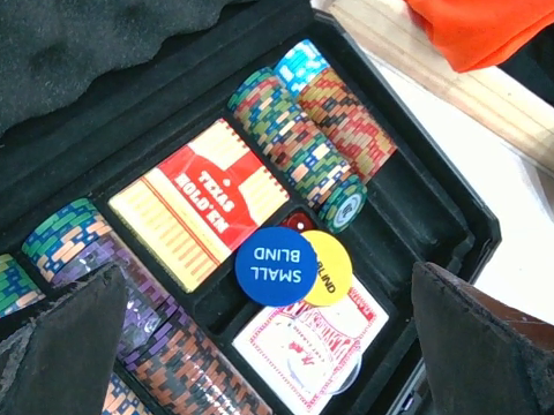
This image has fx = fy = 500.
How far ahead of your fingertips is the blue disc at (277, 266), counting only the way the gripper faces?
[A] 8cm
[B] 2cm
[C] 5cm
[D] 15cm
A

aligned with the red card deck within 3.9cm?
[A] Yes
[B] No
B

is the gripper right of the yellow disc at (336, 271)
[A] Yes
[B] No
B

Advance the TCP 5cm along its approach direction: would it remain short of the yellow disc at (336, 271)?
[A] No
[B] Yes
B

